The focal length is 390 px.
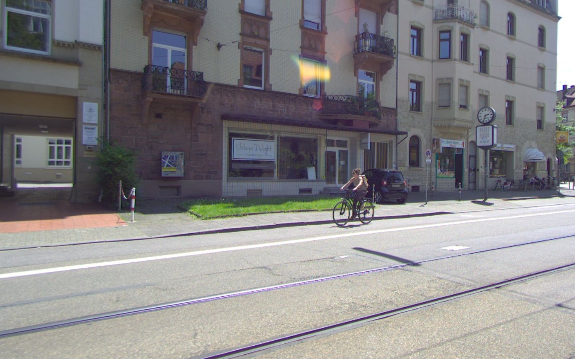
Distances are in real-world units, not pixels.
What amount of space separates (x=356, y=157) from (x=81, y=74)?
47.0 feet

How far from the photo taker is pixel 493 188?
2745 centimetres

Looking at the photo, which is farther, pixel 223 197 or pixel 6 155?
pixel 6 155

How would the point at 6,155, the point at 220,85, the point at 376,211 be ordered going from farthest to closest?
the point at 6,155, the point at 220,85, the point at 376,211

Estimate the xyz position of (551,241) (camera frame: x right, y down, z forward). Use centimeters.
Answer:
(566, 128, 813)

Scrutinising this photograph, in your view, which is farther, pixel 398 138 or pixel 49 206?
pixel 398 138

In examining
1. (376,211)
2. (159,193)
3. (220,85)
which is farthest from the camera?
(220,85)

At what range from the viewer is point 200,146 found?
17.5 meters

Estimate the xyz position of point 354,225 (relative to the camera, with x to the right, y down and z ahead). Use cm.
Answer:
(183, 120, 1048)

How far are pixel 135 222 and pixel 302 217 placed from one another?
472 centimetres

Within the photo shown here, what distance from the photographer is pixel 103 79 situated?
15300 millimetres

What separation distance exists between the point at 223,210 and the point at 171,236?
309 centimetres

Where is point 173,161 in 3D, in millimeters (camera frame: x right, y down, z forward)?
(-4740, -708, 16199)

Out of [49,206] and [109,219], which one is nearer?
[109,219]

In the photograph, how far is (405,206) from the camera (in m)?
15.7

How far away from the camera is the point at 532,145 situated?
32717 mm

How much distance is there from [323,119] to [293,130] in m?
2.03

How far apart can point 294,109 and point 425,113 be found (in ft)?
34.3

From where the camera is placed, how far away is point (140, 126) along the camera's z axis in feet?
52.8

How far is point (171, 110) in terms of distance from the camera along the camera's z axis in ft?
54.9

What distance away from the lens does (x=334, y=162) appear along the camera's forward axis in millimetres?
22273

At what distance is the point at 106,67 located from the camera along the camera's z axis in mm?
15308

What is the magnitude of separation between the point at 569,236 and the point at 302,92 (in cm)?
1432
